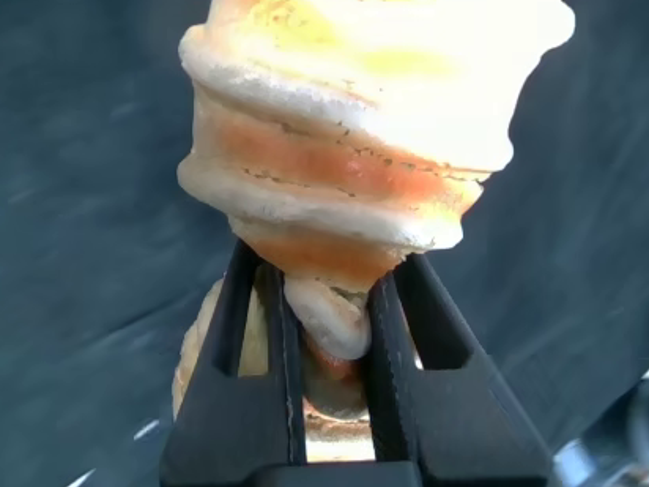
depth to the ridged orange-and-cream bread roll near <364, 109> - 0.067 meters
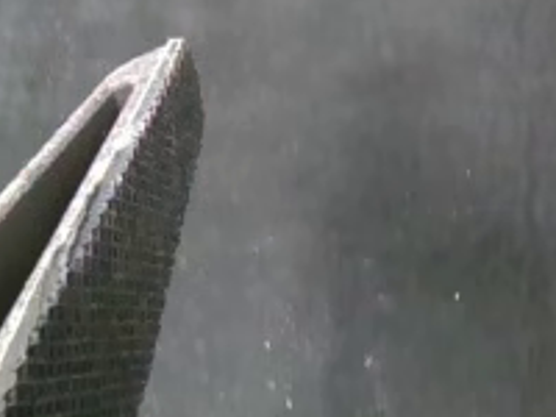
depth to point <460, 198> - 0.189 meters
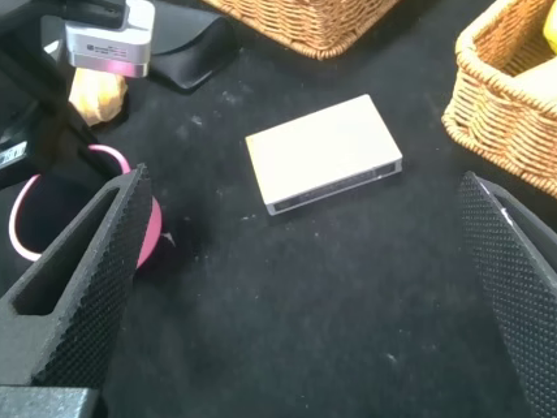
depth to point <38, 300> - 0.084 meters
